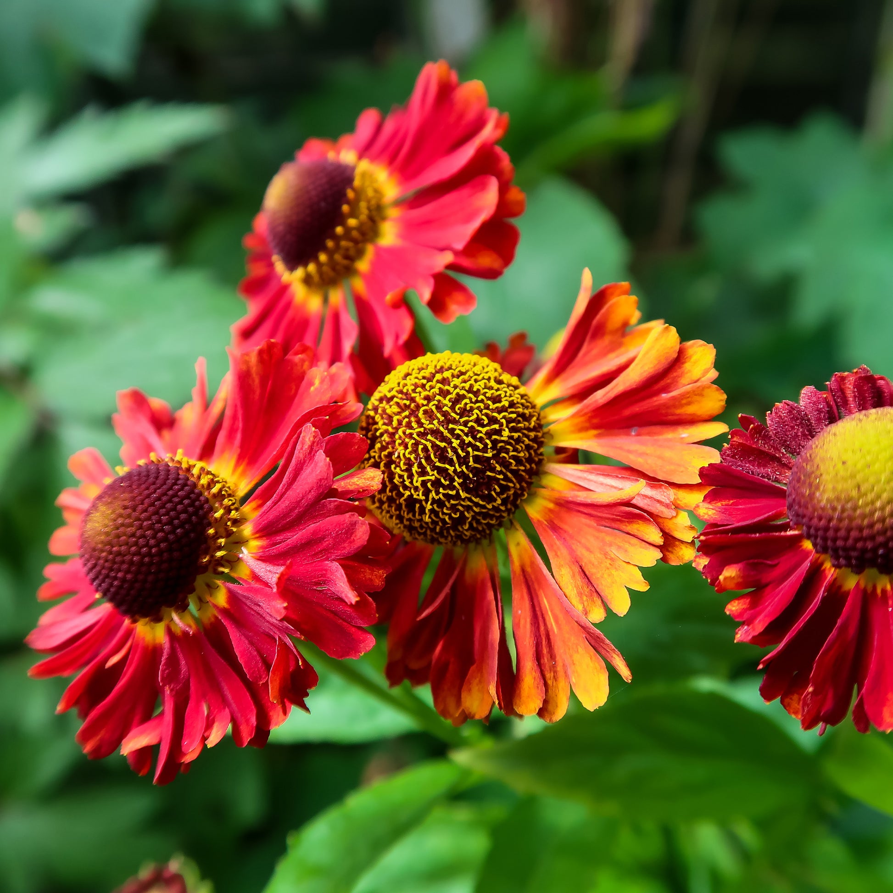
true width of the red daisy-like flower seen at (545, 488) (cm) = 4
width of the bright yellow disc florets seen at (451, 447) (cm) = 2
